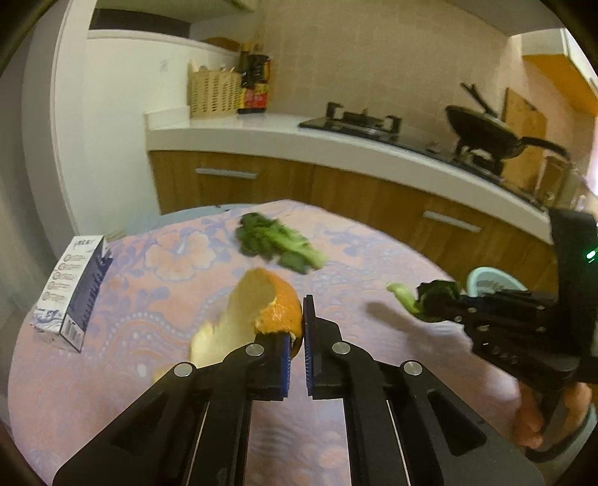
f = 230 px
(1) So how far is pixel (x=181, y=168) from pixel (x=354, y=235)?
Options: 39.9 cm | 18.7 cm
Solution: 39.9 cm
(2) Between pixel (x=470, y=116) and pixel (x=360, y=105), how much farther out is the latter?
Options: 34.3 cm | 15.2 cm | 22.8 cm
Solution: 34.3 cm
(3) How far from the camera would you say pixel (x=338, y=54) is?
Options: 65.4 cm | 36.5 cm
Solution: 65.4 cm
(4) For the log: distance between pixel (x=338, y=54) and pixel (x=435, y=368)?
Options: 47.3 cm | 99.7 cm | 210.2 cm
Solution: 99.7 cm
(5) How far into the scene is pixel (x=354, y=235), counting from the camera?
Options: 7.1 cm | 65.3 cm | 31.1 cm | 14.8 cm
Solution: 31.1 cm
